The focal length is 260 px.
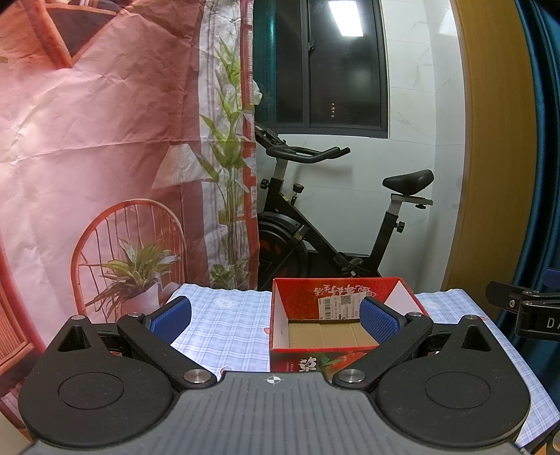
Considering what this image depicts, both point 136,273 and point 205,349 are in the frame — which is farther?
point 136,273

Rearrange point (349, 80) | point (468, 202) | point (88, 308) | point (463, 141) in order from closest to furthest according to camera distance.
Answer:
point (88, 308) → point (468, 202) → point (463, 141) → point (349, 80)

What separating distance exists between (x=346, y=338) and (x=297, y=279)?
183mm

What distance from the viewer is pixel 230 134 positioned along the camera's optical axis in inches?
37.53

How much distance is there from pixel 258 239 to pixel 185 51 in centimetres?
91.3

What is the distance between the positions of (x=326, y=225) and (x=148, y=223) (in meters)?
1.11

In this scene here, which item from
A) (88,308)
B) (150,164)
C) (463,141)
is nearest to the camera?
(88,308)

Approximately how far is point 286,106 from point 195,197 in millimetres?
1121

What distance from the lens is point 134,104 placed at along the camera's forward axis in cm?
52.4

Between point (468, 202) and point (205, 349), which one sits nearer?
point (205, 349)

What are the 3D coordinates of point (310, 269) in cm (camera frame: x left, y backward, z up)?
(-19.6, -141.6, -17.8)

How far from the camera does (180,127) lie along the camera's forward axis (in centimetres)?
70.3

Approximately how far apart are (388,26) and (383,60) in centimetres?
23.6

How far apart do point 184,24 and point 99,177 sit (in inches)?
21.95

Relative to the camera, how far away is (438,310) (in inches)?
24.85

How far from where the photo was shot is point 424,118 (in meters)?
1.16

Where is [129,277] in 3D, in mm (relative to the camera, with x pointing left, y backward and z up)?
(382, -604, -106)

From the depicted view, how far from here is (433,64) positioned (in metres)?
1.02

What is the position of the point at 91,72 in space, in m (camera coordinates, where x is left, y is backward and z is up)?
(0.406, -0.380, 0.365)

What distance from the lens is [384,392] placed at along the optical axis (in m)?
0.05

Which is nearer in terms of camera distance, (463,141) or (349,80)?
(463,141)

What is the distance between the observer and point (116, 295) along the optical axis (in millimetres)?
565

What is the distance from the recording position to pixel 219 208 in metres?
0.98
